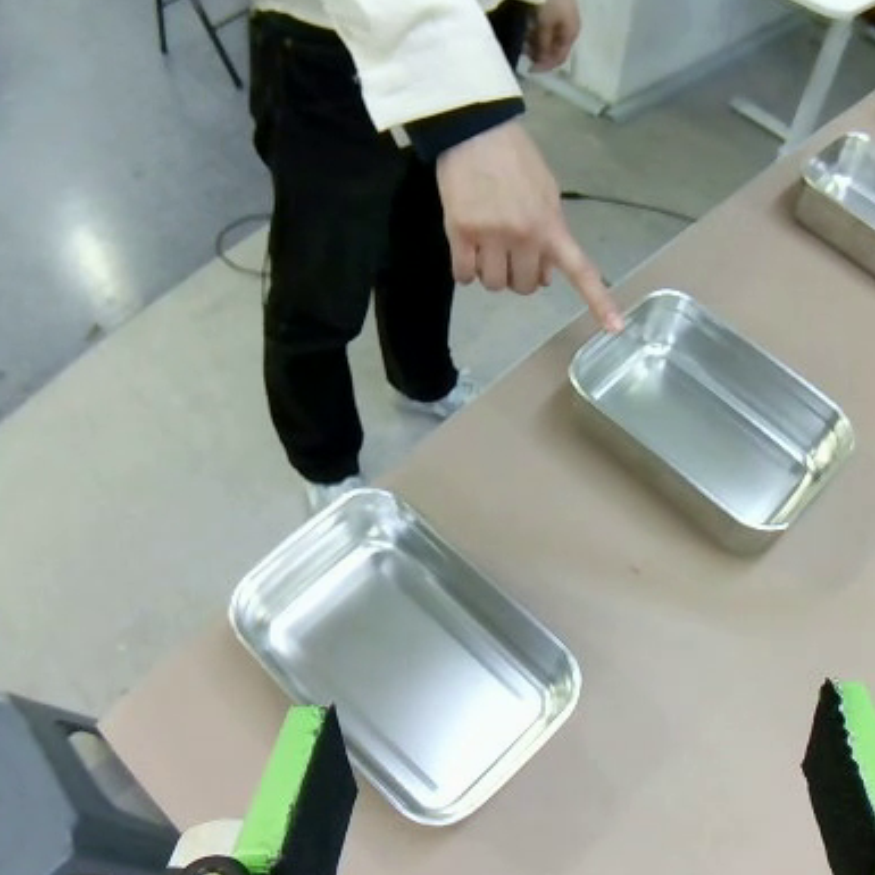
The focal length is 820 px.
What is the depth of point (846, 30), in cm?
120.4
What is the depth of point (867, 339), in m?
0.656
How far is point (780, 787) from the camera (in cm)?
47.5
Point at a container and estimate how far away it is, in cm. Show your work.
Position in the image: (701, 412)
Edge pixels: (615, 334), (808, 500)
Size in the image = sqrt((808 - 615)**2 + (500 - 334)**2) = 255 px
Physical size ~ 18.3 cm
Depth = focal length * physical size / size in the image = 820 * 18.3 / 255 = 58.8 cm
